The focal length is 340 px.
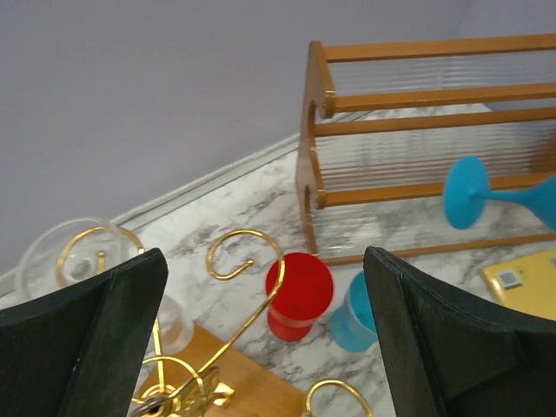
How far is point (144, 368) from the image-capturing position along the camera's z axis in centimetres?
49.6

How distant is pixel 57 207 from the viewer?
1.763ft

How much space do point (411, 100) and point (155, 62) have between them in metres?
0.325

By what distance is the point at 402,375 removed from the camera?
0.105 meters

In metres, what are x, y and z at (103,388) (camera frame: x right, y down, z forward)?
(-0.050, 0.050, 0.095)

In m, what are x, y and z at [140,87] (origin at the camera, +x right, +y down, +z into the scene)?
(-0.191, -0.170, 0.458)

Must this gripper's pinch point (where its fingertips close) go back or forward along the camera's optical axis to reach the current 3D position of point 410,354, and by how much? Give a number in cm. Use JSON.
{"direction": "back", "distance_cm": 5.1}

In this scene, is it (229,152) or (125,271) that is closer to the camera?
(125,271)

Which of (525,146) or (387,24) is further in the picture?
(525,146)

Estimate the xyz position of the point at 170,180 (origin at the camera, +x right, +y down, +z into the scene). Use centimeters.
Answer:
(-20.7, -6.2, 63.8)

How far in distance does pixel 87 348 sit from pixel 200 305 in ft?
1.592

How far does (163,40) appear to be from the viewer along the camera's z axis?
0.426m

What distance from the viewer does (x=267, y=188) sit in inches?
26.08

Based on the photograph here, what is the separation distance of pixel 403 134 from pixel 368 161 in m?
0.102

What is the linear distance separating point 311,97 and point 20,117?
35.3cm

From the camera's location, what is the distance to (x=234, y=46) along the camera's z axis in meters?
0.491

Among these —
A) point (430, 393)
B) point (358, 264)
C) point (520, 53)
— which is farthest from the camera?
point (358, 264)

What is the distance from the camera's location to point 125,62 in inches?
16.57

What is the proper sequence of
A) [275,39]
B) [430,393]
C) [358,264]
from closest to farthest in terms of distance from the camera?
1. [430,393]
2. [275,39]
3. [358,264]

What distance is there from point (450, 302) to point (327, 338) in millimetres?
480

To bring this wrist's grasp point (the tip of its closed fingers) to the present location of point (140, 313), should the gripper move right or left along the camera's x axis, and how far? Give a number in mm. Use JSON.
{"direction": "left", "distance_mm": 42}

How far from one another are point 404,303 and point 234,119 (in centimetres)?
55.4

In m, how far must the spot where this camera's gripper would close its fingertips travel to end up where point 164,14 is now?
0.383

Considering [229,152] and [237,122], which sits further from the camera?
[229,152]

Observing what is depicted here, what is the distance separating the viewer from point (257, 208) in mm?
641

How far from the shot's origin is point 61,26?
35.4cm

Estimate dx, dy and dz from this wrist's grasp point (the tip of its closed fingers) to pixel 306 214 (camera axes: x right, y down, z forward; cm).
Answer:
(5.0, -1.7, 43.3)
